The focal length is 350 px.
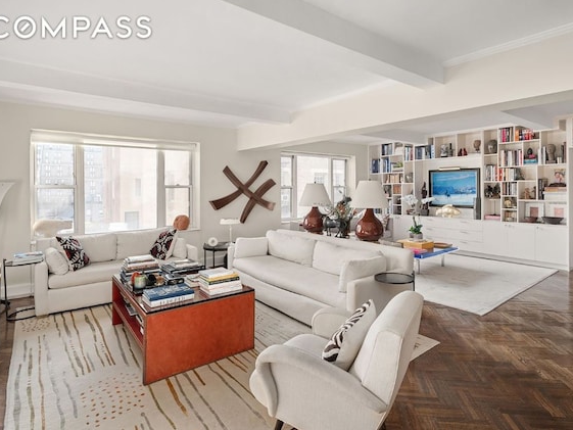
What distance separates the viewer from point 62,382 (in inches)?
100

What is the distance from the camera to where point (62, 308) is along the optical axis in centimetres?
397

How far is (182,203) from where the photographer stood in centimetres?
626

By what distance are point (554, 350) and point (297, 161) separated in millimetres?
5859

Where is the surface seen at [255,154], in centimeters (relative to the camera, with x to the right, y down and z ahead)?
(-59, -116, 685)

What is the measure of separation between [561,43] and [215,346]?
3.58 meters

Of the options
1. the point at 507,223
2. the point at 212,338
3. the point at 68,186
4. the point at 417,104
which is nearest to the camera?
the point at 212,338

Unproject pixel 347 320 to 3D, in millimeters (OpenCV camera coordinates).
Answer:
(362, 619, 2075)

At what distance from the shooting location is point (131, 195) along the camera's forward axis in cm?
575

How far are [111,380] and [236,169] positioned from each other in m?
4.55

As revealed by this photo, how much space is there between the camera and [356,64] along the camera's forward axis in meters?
2.87

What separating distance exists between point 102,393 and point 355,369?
1781 millimetres

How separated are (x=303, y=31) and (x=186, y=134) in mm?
4172

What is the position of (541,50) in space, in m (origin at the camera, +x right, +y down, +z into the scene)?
(2.04, -1.31, 2.77)

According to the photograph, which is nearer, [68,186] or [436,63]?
[436,63]

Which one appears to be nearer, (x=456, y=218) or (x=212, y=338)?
(x=212, y=338)

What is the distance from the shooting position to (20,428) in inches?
81.1

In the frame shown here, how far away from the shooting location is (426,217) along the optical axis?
781cm

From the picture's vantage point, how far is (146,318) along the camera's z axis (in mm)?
2517

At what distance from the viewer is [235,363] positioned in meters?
2.81

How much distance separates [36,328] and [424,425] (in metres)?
3.59

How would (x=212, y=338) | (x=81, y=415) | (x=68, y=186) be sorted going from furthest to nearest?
(x=68, y=186), (x=212, y=338), (x=81, y=415)

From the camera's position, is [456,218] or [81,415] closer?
[81,415]
